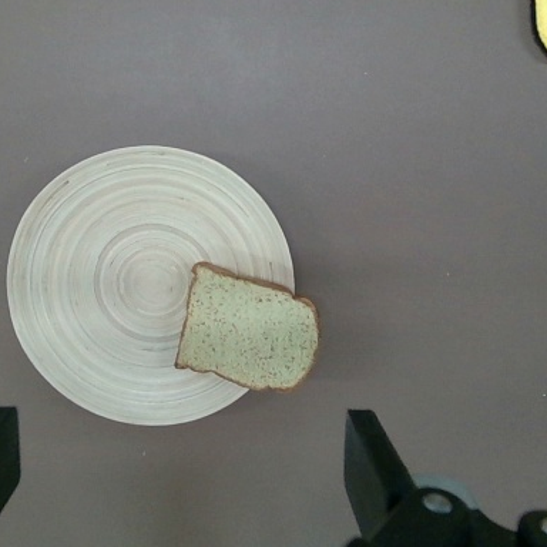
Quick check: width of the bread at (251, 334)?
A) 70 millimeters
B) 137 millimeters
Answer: B
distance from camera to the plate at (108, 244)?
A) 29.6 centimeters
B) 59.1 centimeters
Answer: B
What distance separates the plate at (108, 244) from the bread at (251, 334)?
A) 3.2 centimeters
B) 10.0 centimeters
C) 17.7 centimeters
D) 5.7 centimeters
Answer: C
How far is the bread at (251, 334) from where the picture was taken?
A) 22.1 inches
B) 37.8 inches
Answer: A
